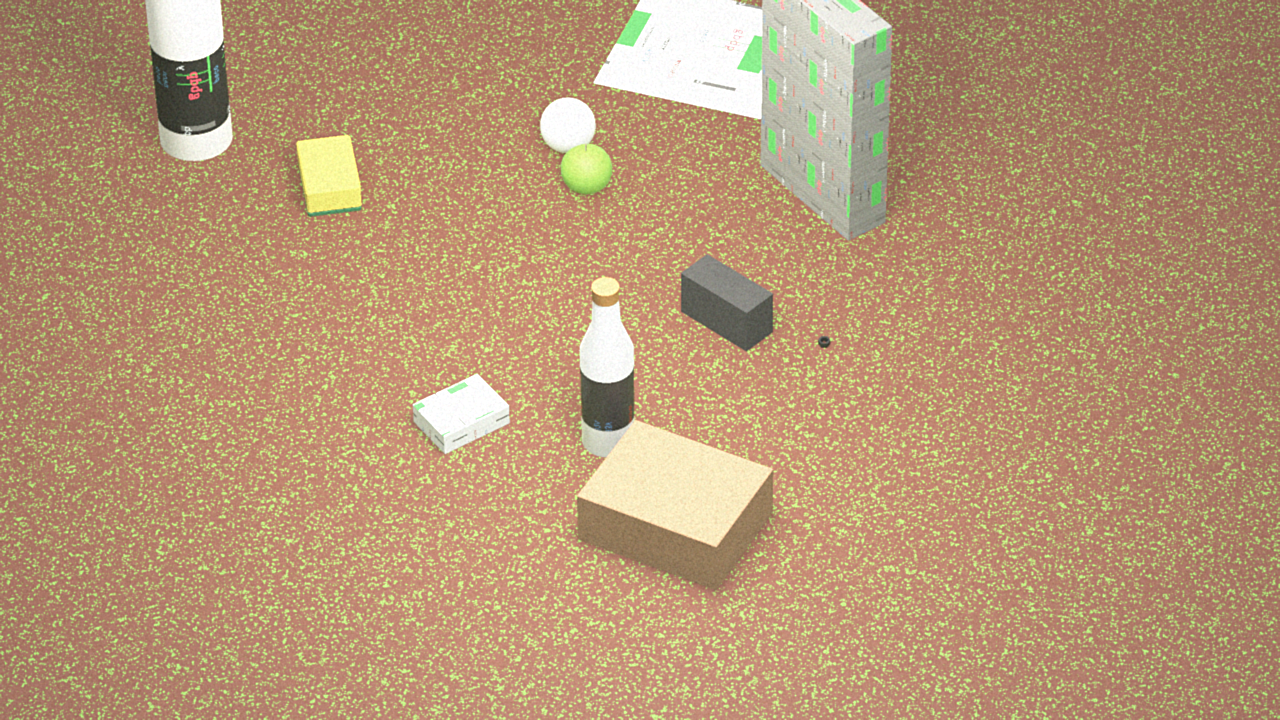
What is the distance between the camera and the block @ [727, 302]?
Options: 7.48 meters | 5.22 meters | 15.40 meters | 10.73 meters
5.22 meters
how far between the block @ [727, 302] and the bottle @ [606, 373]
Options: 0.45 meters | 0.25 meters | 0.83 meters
0.25 meters
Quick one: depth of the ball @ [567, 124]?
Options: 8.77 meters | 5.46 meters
5.46 meters
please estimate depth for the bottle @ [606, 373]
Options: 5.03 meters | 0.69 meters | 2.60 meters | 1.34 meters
5.03 meters
